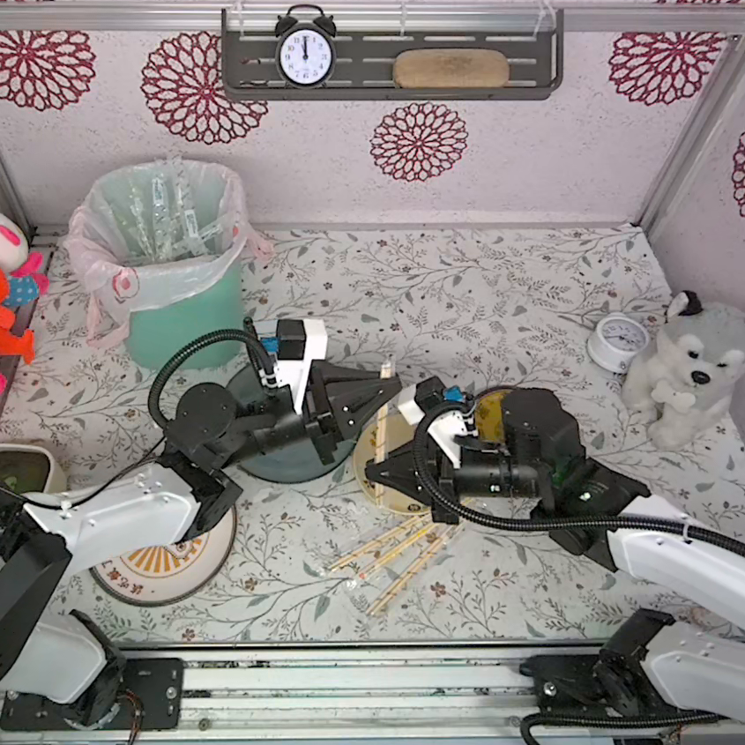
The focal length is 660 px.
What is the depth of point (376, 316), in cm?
111.4
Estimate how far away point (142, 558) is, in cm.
85.4
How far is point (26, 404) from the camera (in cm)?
100.7
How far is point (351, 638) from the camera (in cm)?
79.7
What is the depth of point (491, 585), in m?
0.836
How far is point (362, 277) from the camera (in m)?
1.166
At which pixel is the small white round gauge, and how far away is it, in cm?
(616, 339), 103.1 cm
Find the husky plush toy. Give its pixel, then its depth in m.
(686, 380), 0.856 m
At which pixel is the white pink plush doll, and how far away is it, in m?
(26, 272), 1.047 m
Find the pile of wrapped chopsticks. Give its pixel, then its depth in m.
(394, 560), 0.856 m
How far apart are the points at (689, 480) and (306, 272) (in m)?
0.666
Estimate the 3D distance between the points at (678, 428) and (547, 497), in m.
0.415
